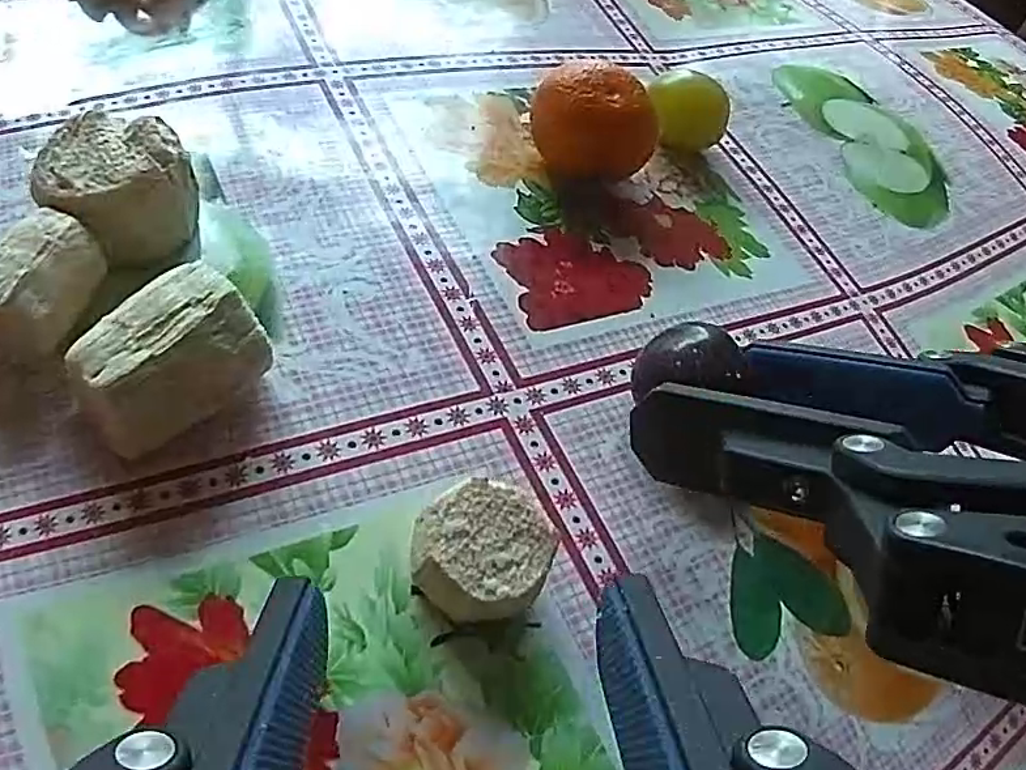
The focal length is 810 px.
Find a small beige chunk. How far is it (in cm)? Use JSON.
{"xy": [485, 552], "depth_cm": 13.2}
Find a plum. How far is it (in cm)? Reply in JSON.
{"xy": [690, 353], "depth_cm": 16.3}
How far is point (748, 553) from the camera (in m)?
0.16
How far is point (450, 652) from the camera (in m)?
0.14
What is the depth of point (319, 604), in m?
0.12
